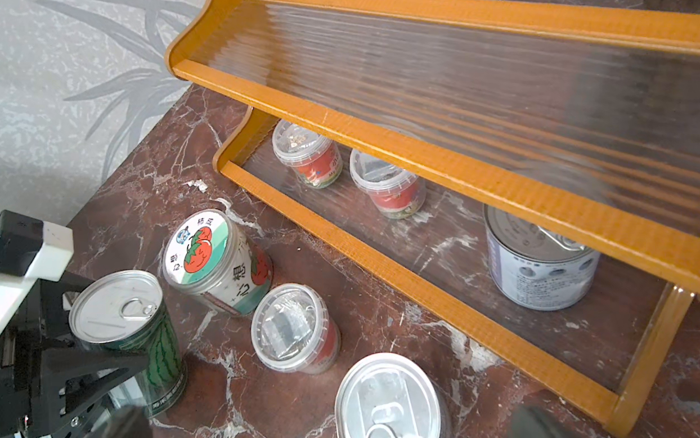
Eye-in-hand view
(1) Estimate how far the watermelon-label tin at column 126, row 326 lies from the orange-brown shelf at column 473, row 151 in the physical scene. Report lengths in mm.
Solution: 303 millimetres.
(2) Estimate depth: the watermelon-label tin at column 126, row 326. Report lengths in mm.
Solution: 314 millimetres.
(3) Does point column 276, row 342 lie beyond 100 millimetres of the camera?
Solution: Yes.
